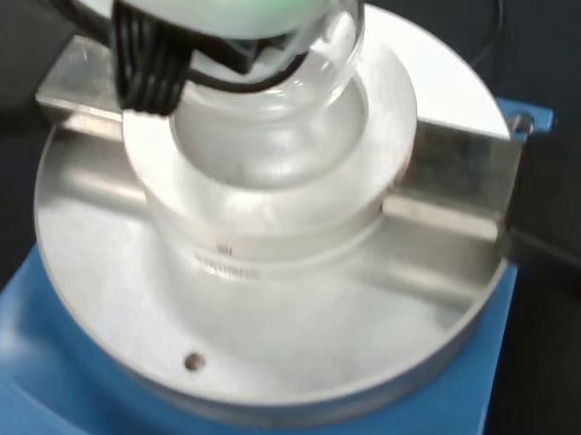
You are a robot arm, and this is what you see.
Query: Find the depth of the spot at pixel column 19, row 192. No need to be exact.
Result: Somewhere near 0.31 m.
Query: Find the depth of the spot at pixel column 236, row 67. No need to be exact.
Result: Somewhere near 0.13 m.
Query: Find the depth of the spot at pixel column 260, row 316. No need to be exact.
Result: Somewhere near 0.18 m.
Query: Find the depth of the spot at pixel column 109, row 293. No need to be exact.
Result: Somewhere near 0.18 m.
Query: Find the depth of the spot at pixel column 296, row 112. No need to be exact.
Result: Somewhere near 0.16 m.
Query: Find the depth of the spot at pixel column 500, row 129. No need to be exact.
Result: Somewhere near 0.20 m.
